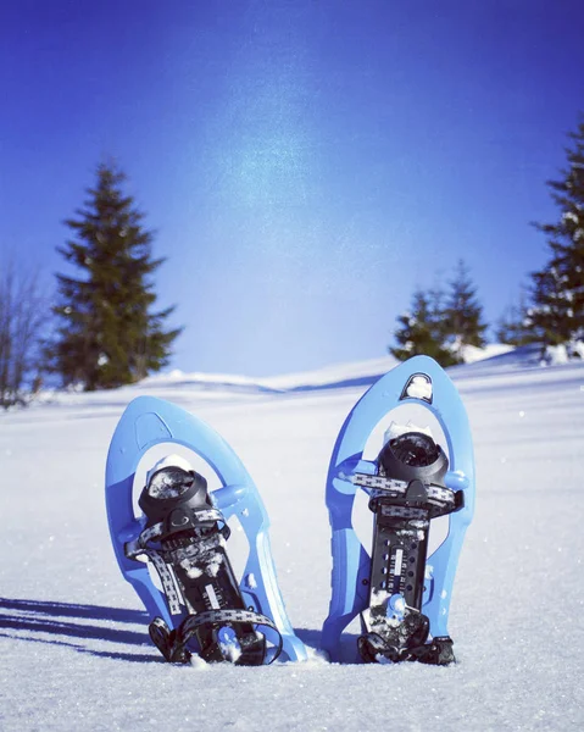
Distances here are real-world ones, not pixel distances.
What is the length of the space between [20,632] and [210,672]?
1.95ft

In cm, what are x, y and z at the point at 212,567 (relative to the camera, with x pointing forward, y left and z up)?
(145, 18, -45)

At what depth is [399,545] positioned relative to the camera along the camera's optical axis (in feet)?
4.93

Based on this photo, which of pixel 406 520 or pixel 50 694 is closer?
pixel 50 694

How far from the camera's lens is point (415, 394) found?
1685 millimetres

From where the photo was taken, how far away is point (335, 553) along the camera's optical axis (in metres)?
1.56

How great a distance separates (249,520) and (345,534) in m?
0.23

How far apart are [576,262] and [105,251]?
12.8m

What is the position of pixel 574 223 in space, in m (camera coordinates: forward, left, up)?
(17.16, -7.42, 3.73)

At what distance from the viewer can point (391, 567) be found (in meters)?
1.51

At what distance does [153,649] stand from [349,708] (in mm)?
606

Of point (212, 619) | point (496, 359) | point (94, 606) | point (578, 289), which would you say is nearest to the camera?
point (212, 619)

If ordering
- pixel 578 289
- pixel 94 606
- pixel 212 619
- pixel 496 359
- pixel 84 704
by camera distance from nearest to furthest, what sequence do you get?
pixel 84 704 → pixel 212 619 → pixel 94 606 → pixel 496 359 → pixel 578 289

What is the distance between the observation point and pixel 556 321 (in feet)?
55.2

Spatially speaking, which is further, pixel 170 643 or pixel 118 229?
pixel 118 229

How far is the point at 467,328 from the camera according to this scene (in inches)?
918

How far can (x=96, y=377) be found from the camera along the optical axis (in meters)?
17.1

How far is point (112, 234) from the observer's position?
18.7 meters

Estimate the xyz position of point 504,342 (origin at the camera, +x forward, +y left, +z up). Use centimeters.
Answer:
(2822, -916, 103)

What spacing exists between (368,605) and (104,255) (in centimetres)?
1823

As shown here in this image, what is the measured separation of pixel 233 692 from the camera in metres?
1.16

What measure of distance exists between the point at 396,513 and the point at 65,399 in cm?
1113

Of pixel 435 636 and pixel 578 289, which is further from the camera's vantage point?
pixel 578 289
